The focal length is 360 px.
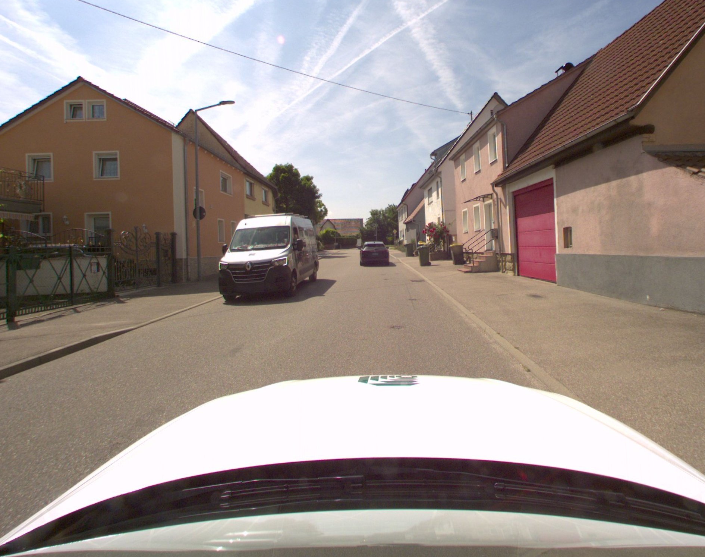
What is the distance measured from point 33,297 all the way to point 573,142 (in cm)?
1541

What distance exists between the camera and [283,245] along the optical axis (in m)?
11.3

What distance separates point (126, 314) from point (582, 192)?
450 inches

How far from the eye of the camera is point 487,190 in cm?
1453

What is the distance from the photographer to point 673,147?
20.4 ft

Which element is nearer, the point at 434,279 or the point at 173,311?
the point at 173,311

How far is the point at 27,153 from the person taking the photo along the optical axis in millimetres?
15683

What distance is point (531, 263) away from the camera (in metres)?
11.5

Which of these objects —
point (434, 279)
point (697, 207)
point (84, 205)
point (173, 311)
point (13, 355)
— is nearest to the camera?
point (697, 207)

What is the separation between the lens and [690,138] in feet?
20.4

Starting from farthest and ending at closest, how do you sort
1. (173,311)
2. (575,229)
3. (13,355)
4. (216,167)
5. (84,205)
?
(216,167) > (84,205) > (173,311) > (575,229) > (13,355)

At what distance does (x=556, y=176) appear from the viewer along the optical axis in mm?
9317

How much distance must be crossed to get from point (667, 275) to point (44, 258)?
44.6 feet

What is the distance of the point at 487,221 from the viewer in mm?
15063

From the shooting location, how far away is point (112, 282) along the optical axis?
39.2 ft

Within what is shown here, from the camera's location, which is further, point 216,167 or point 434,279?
point 216,167

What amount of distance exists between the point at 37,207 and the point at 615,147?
19.0 meters

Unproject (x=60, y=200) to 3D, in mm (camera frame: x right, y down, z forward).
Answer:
(-11983, -3285, 15779)

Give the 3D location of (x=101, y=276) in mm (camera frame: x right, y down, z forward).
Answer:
(-7576, -142, 11804)

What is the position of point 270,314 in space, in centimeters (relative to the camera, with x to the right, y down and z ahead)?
(-174, 74, 819)

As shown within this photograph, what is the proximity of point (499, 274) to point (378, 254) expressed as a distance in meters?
8.67

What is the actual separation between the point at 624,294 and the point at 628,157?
9.10 feet

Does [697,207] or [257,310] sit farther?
[257,310]
